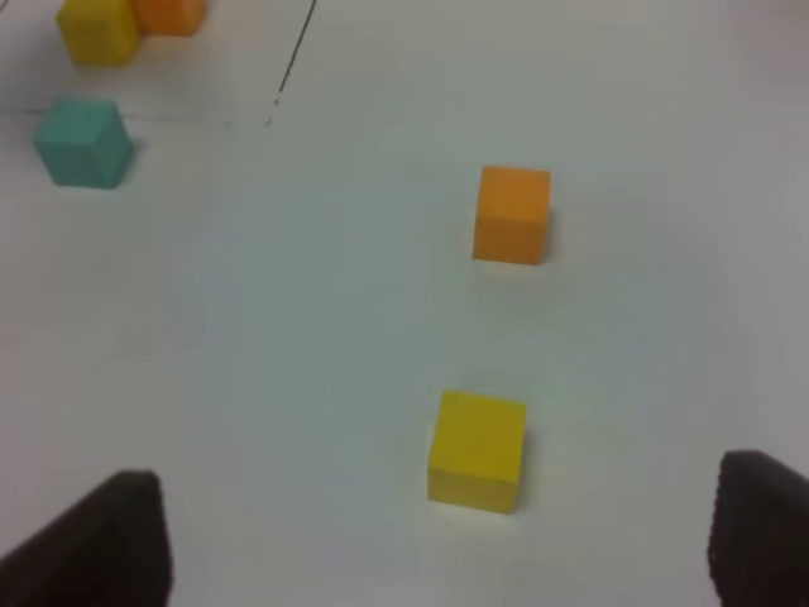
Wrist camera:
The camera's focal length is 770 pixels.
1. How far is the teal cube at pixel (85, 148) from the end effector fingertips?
43.5 cm
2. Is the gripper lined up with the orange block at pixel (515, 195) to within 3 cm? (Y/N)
N
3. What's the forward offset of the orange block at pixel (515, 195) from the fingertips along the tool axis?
33.5 cm
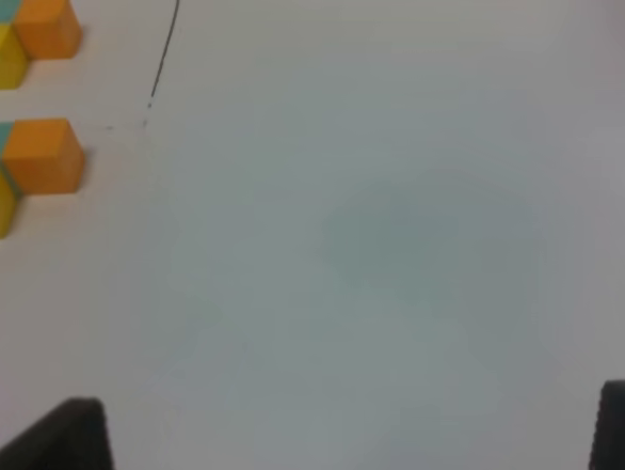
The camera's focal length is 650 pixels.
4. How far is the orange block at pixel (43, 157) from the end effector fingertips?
42.1 cm
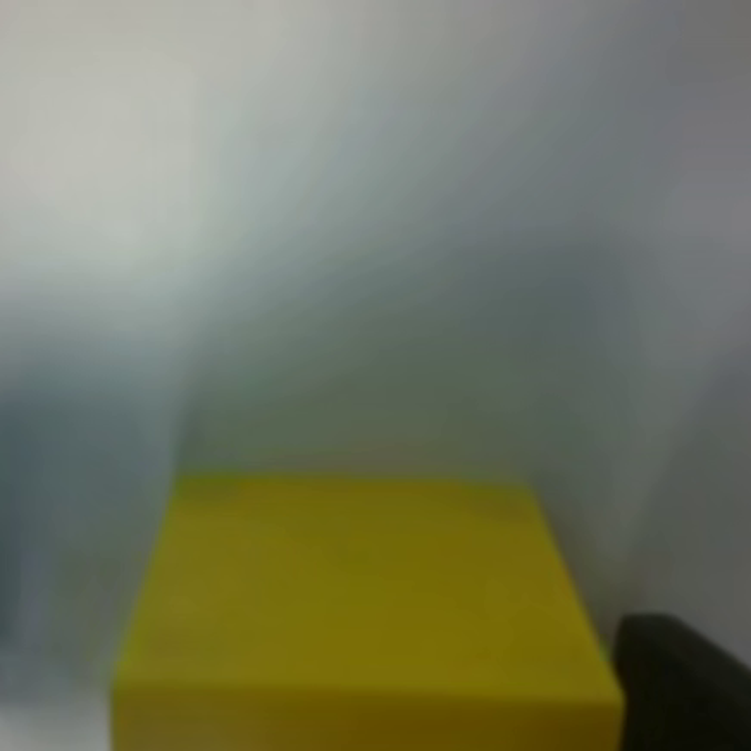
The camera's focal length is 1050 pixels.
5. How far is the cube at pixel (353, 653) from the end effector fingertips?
2.7 cm
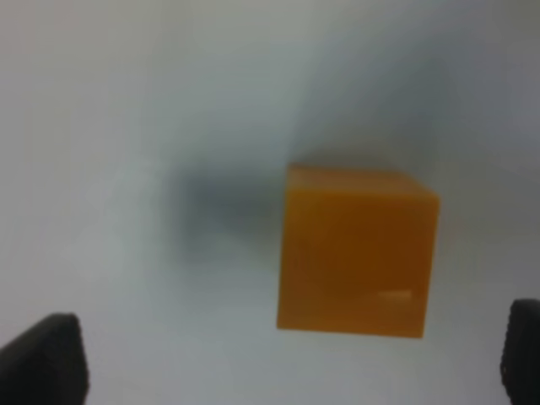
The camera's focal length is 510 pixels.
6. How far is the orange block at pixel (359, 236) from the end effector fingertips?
3.6 cm
